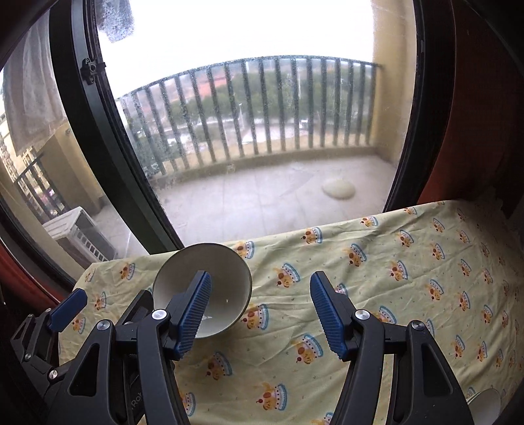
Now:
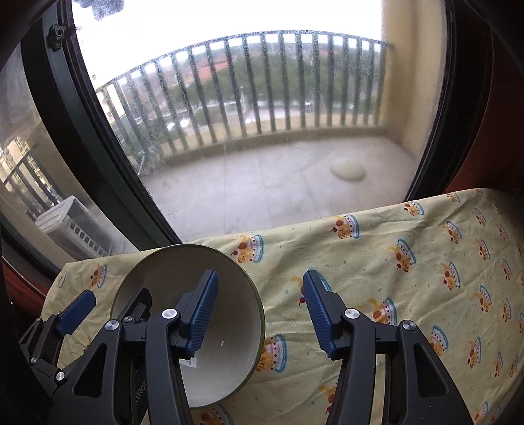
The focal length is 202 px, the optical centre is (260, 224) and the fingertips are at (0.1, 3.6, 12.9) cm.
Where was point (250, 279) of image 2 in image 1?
[248, 268]
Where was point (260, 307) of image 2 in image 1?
[251, 287]
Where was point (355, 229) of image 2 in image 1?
[319, 237]
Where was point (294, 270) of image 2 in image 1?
[274, 263]
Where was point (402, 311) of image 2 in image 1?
[352, 293]
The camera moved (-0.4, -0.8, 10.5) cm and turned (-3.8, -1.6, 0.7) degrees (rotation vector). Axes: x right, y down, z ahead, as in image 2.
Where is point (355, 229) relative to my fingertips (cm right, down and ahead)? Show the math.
In image 1: (319, 237)
Lens distortion: too large to triangulate
Depth ≈ 22.1 cm
Right of the camera ≈ 11.3 cm
Down from the camera ≈ 0.7 cm
From the fingertips = (right, down, depth) - fingertips = (11.3, 0.7, 22.1) - (0.1, 3.6, 12.9) = (11.2, -2.9, 9.2) cm
Between the fingers? no
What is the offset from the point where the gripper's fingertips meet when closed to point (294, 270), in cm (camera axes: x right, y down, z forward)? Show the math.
In image 1: (274, 263)
Lens distortion: small
Without the rotation = (274, 263) rotated by (3.8, 1.6, -0.7) degrees = (280, 249)
Shift in y = 249 - 270 = -21 px
Pixels from centre = 249 - 224 = 25 px
Depth = (focal length * move down - pixels from centre * move ahead) / shift = (202 * (-0.8) - 25 * 10.5) / (-21) = (-161.6 - 262.5) / (-21) = -424.1 / (-21) = 20.2 cm
Right of the camera = (x - centre x) * depth / focal length = (294 - 260) * 20.2 / 202 = 3.4 cm
Down from the camera = (y - centre y) * depth / focal length = (270 - 224) * 20.2 / 202 = 4.6 cm
From the fingertips = (right, down, depth) - fingertips = (3.4, 4.6, 20.2) - (0.1, 3.6, 12.9) = (3.3, 1.0, 7.3) cm
Between the fingers? no
